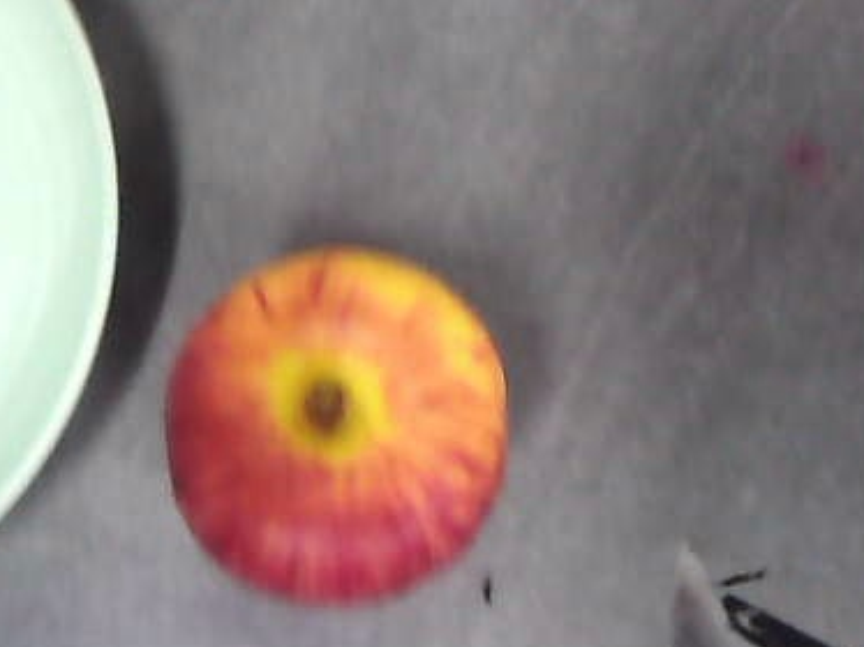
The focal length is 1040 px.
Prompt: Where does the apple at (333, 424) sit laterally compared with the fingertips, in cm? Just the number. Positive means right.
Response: 0.2

